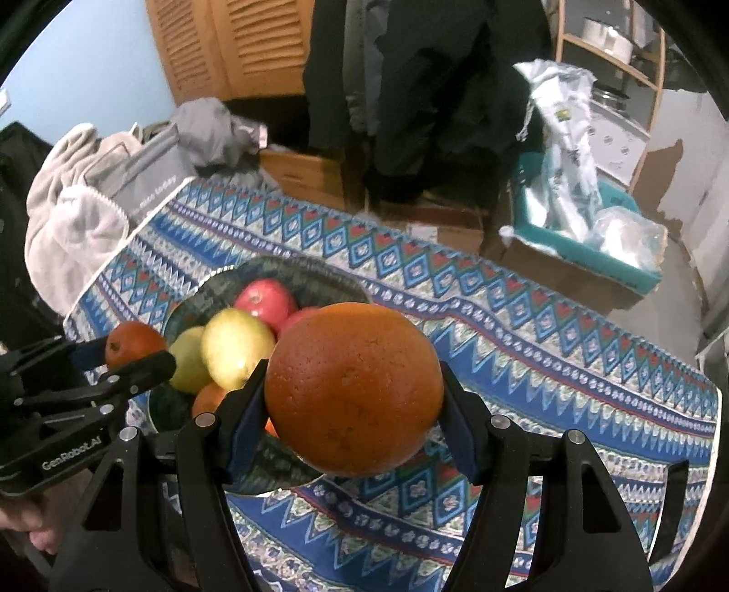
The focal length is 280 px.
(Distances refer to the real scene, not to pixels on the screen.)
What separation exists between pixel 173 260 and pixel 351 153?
57.2 cm

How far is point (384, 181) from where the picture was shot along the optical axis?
2.420ft

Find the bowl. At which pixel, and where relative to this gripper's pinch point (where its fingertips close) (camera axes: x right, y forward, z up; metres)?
(201,292), offset (-0.178, 0.166, 0.039)

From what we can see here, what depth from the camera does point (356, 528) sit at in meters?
0.158

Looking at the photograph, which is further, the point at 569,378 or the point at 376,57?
the point at 376,57

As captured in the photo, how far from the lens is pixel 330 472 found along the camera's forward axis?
0.087 meters

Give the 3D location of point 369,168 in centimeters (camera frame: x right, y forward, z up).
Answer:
(5.1, 79.8, 38.5)

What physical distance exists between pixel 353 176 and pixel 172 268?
60.2cm

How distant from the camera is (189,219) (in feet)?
1.405

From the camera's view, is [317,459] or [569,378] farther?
[569,378]

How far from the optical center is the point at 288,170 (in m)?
0.848

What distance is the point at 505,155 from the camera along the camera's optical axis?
455mm

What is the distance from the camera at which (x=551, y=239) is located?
374mm

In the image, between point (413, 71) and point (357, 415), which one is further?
point (413, 71)

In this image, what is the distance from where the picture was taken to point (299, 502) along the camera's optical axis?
0.192m

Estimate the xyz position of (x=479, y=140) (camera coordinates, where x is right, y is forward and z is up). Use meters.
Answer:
(0.257, 0.465, 0.311)

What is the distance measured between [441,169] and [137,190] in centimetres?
70.7

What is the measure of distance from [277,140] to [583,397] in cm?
105.9
